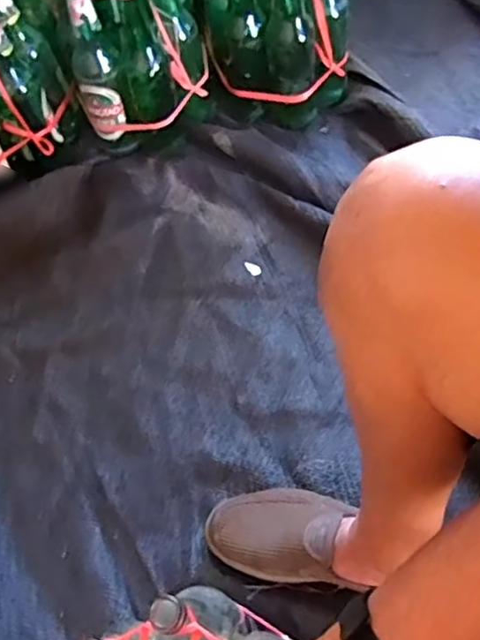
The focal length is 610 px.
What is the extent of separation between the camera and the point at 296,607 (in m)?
0.659

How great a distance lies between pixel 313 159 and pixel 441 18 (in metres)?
0.420

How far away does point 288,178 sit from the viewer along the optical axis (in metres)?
0.920

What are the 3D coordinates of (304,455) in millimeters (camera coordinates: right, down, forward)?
(82, 171, 756)

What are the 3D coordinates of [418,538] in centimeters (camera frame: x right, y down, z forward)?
(16.6, 20.3, 55.4)

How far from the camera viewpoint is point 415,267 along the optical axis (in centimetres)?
30.8

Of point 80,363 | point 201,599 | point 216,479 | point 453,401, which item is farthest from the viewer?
point 80,363

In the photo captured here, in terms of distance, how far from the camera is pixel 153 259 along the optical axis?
2.994 feet

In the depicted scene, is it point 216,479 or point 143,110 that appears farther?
point 143,110

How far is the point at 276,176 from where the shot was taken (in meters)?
0.928

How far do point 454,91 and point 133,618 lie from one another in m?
0.928

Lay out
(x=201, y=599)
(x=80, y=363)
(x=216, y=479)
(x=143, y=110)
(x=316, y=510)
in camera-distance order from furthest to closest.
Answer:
(x=143, y=110), (x=80, y=363), (x=216, y=479), (x=316, y=510), (x=201, y=599)

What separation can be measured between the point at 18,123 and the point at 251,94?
347 millimetres

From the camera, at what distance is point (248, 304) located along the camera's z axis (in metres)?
0.868

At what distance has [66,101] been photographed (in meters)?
0.995

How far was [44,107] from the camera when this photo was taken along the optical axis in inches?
36.54

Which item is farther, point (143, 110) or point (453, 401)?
point (143, 110)

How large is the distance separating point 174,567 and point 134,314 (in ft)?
1.159

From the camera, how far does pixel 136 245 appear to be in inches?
36.71

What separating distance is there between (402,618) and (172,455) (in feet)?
1.572

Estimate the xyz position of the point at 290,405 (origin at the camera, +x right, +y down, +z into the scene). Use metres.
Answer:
(0.066, 0.112, 0.790)

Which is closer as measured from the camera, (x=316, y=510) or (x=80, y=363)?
(x=316, y=510)

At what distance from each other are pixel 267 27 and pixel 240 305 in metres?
0.403
